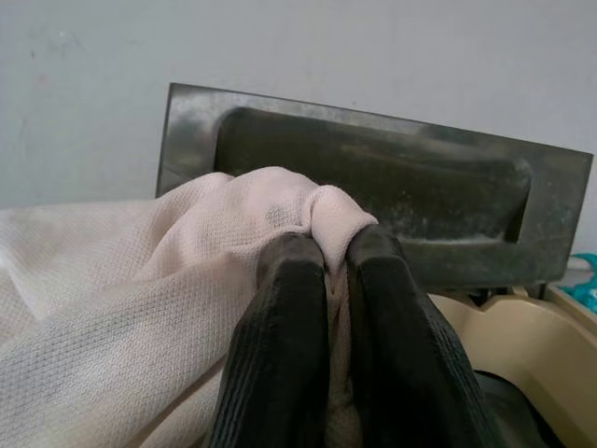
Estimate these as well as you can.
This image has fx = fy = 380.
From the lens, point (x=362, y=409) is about 6.6 centimeters away.
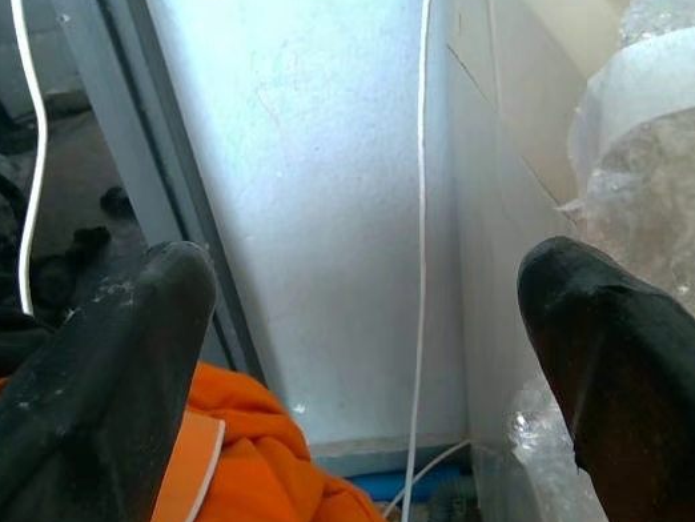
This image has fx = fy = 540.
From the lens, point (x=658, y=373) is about 6.4 centimeters away.
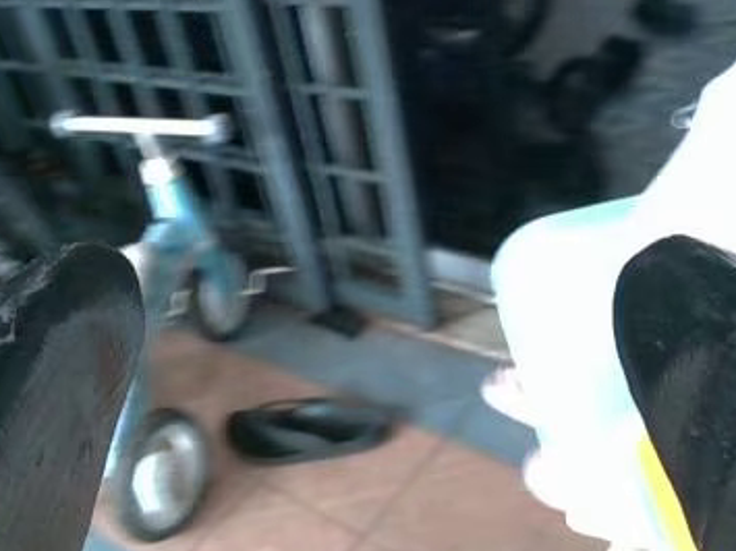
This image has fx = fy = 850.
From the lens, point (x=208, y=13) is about 120.6 centimeters away.
